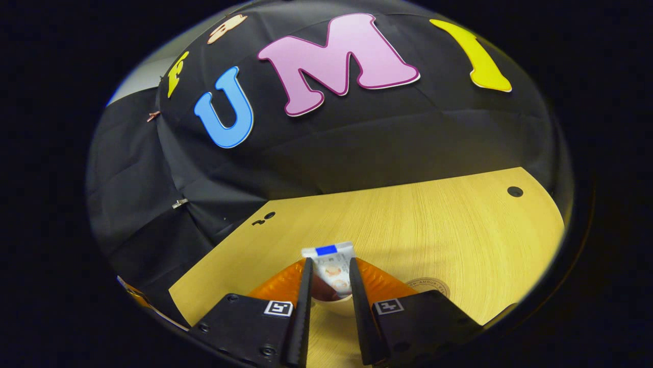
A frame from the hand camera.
How far is pixel 412,245 from me, looking through this camera?

266 mm.

Looking at this photo, would you say the toothpaste at 332,265 is nearer to the camera than pixel 358,205? (Y/N)

Y.

What distance separates the coaster at 428,286 from the camera?

170 mm.

How far is pixel 383,247 from me, looking through this camera?

295 mm.

What's the length of the vector from the toothpaste at 332,265 to the coaster at 428,286?

173 mm.

Say the depth of pixel 400,242.

288 mm.

which is deeper pixel 328,156 or pixel 302,267

Pixel 328,156.

